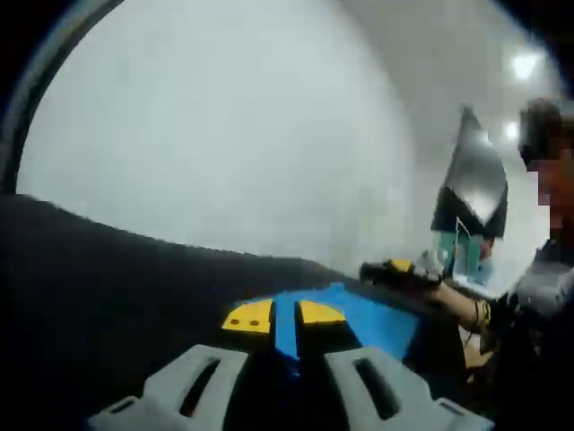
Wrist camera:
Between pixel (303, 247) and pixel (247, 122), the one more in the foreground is pixel (247, 122).
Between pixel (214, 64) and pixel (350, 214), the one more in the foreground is pixel (214, 64).
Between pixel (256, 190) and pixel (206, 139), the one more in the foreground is pixel (206, 139).
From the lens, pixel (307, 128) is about 29.9 inches away.
